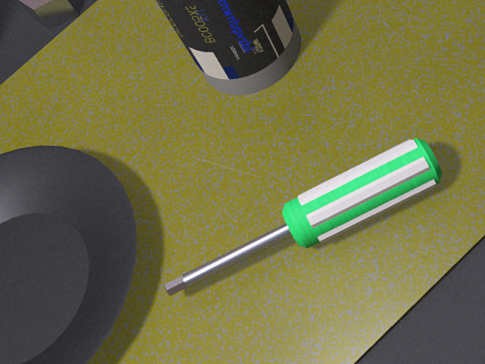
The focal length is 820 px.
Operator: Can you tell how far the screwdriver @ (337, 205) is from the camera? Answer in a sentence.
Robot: That's 14.5 inches.
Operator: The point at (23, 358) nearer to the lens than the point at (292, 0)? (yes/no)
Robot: Yes.
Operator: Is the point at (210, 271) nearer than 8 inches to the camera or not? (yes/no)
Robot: No.
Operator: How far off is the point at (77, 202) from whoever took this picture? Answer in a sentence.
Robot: Its depth is about 17.4 inches.
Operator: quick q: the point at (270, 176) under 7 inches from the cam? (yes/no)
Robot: No.
